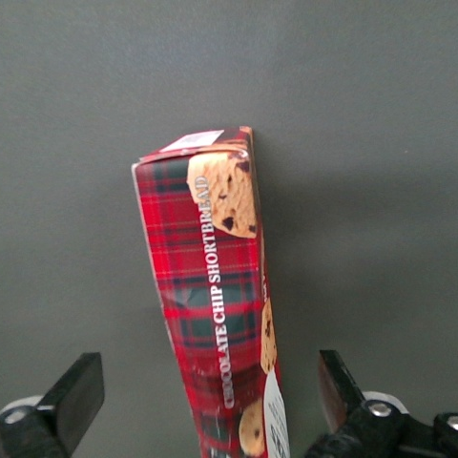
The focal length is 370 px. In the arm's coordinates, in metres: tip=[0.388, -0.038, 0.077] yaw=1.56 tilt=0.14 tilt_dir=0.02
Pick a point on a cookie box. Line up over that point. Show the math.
Cookie box: pixel (197, 183)
Spot straight below the gripper: (207, 352)
Offset right in the picture ~ 0.000 m
Offset up in the picture ~ 0.079 m
Picture right, in the arm's axes = (cos(yaw), sin(yaw)) = (cos(1.56), sin(1.56)) = (0.011, 1.000)
Picture up, in the arm's axes = (-sin(yaw), cos(yaw)) = (-1.000, 0.011)
Move = offset right * picture right + offset up * picture up = 0.000 * (0.011, 1.000) + 0.079 * (-1.000, 0.011) = (-0.079, 0.001) m
Target = tip + move = (0.388, -0.038) + (-0.079, 0.001) = (0.309, -0.037) m
Distance to move = sqrt((-0.079)**2 + 0.001**2) = 0.079 m
Lined up to begin with (within 0.02 m)? 0.079 >= 0.02, so no
